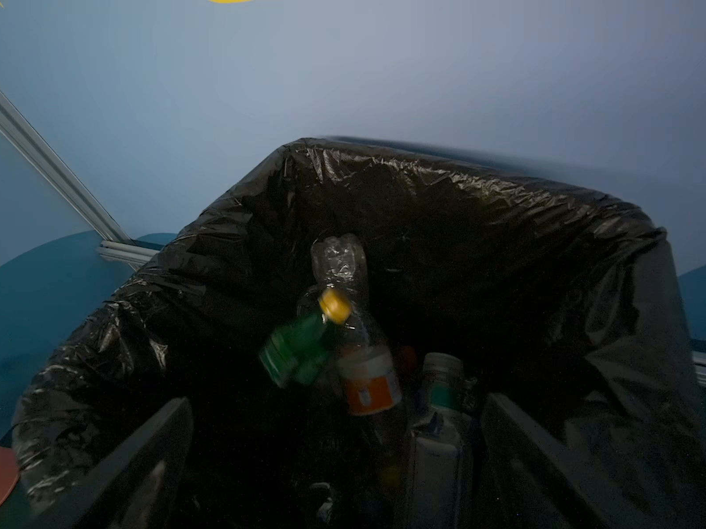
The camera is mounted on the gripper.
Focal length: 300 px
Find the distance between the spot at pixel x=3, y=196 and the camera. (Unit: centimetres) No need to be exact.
47 centimetres
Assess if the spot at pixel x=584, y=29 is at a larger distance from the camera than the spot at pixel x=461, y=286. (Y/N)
N
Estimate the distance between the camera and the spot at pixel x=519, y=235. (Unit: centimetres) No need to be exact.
25 centimetres
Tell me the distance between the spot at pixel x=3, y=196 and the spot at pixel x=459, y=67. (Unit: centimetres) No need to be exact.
76 centimetres
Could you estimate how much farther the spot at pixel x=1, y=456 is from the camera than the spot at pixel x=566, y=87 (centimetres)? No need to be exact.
18 centimetres
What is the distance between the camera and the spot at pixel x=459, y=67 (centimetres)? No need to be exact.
26 centimetres
